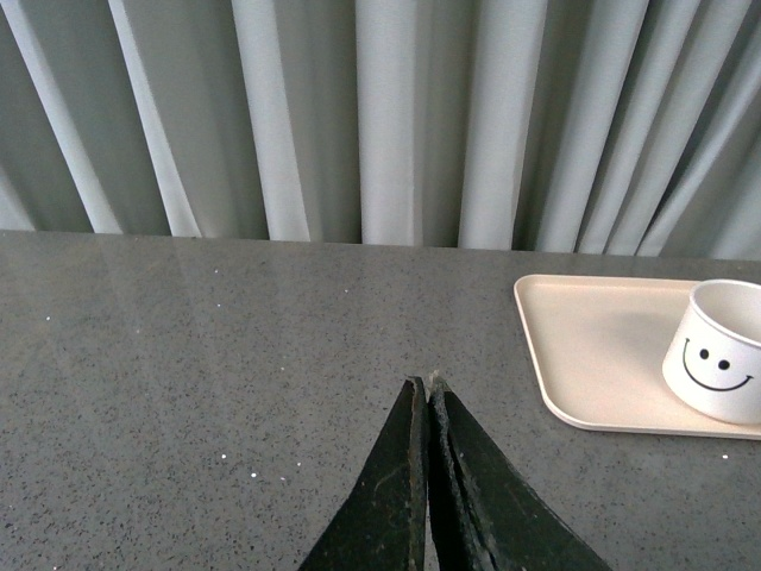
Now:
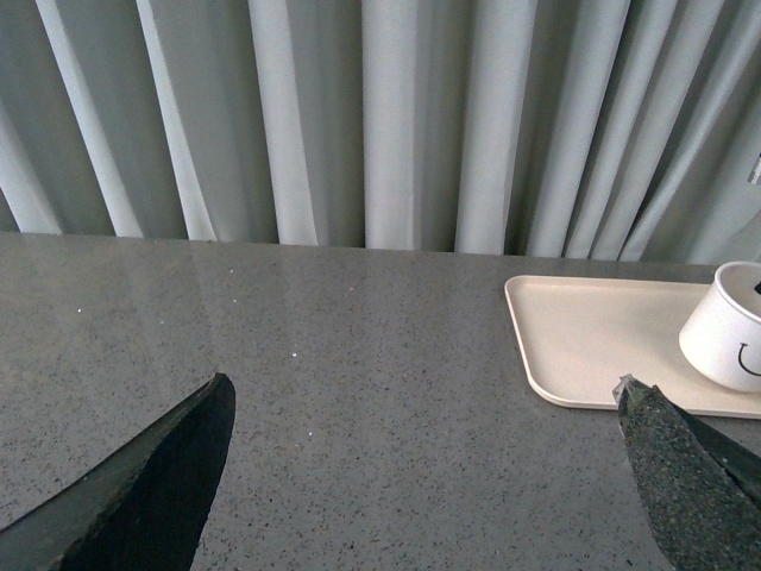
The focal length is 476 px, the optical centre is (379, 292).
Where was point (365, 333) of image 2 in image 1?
[361, 343]
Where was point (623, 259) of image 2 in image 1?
[642, 254]
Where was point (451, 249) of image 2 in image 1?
[454, 243]
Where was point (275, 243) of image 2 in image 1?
[264, 238]
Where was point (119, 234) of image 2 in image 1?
[96, 230]
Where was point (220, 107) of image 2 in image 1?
[200, 92]
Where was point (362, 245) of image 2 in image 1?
[358, 240]
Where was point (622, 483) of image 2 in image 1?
[654, 523]
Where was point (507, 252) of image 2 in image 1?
[515, 247]
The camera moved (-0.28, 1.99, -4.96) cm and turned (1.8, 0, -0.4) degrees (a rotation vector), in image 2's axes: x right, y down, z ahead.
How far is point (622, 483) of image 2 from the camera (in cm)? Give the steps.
Match in image 1: (654, 523)
Lens distortion: small
Without the rotation = (654, 523) rotated by (-1.8, 0, 0.4) degrees = (657, 544)
Parallax in y = 544 - 483 = 61 px
Pixels from centre = 544 - 292 = 252 px
Depth = (focal length * move down - pixels from centre * move ahead) / parallax = (476 * 1.99 - 252 * (-4.96)) / 61 = (947.24 - (-1249.92)) / 61 = 2197.16 / 61 = 36.0 cm
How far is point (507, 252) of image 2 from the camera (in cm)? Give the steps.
Match in image 1: (515, 247)
Lens distortion: small
Without the rotation = (515, 247) rotated by (-1.8, 0, 0.4) degrees = (515, 263)
Parallax in y = 263 - 252 = 11 px
Pixels from centre = 263 - 292 = -29 px
Depth = (focal length * move down - pixels from centre * move ahead) / parallax = (476 * 1.99 - (-29) * (-4.96)) / 11 = (947.24 - 143.84) / 11 = 803.4 / 11 = 73.0 cm
